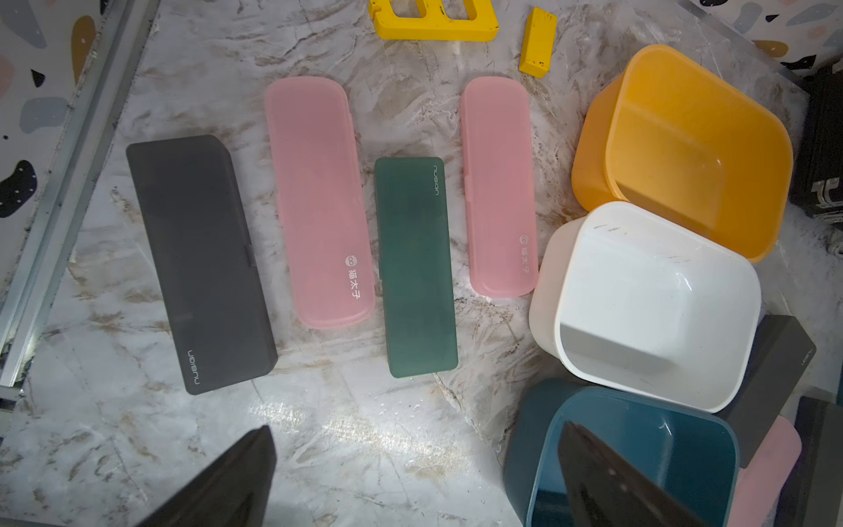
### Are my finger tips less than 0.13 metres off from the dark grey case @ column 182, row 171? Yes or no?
No.

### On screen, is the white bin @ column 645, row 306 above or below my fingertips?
Above.

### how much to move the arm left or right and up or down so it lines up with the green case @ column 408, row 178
0.008 metres left; 0.036 metres up.

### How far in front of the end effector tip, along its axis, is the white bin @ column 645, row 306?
0.247 metres.

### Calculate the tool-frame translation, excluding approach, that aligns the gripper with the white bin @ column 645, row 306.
0.283 metres right; 0.111 metres down.

